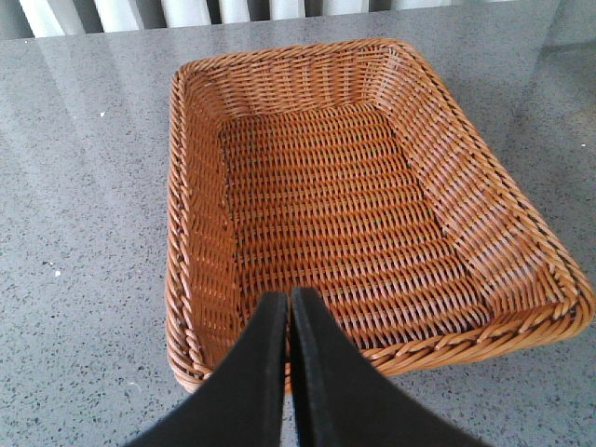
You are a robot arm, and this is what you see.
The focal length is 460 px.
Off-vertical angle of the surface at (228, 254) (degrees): 27
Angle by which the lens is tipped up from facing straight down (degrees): 41
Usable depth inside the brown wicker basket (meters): 0.055
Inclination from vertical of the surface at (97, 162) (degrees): 90
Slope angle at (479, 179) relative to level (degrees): 63
